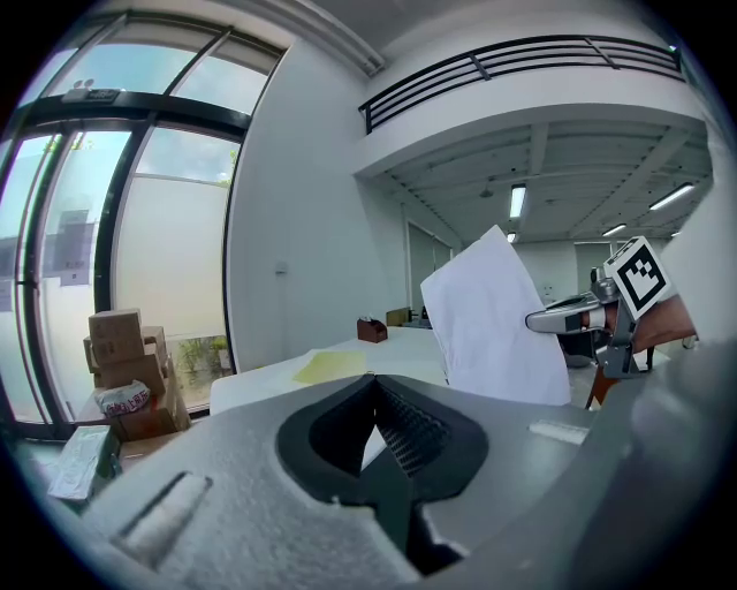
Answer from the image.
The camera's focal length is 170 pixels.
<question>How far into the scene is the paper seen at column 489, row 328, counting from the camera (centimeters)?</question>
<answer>23.9</answer>
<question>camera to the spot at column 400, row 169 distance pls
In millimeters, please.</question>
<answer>2090</answer>
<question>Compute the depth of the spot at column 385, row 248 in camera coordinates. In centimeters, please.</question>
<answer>225.4</answer>
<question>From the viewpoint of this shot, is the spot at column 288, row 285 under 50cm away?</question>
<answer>No</answer>
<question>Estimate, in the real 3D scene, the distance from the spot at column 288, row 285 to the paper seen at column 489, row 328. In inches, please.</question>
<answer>52.5</answer>
